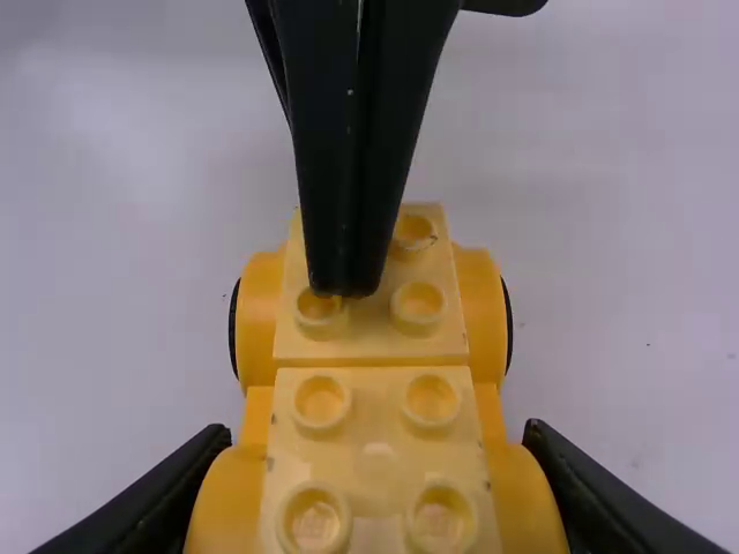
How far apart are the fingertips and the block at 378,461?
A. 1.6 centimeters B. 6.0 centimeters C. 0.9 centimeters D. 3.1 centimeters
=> D. 3.1 centimeters
